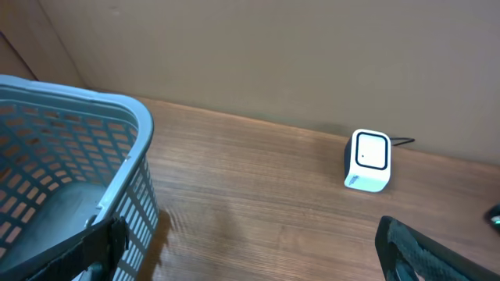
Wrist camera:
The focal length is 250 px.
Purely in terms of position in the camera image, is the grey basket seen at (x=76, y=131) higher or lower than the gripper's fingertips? The grey basket seen at (x=76, y=131) is higher in the camera image.
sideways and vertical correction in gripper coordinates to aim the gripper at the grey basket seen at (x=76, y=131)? Go 279 millimetres to the left and 92 millimetres down.
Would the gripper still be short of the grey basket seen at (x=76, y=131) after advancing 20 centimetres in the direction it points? Yes
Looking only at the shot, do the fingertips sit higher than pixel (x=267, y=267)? Yes.
